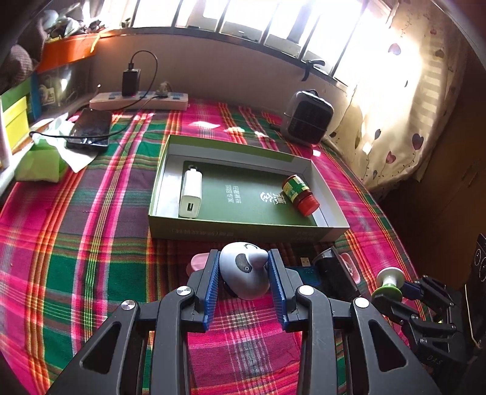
(1) The camera defines the axes x right, y down, z forward. What's the position of the red-capped jar relative to it in cm?
Solution: (7.8, -2.0, 24.8)
(2) x, y, z in cm of the white charger relative to the camera (x right, y down, z forward)?
Solution: (-4.9, -1.3, 17.7)
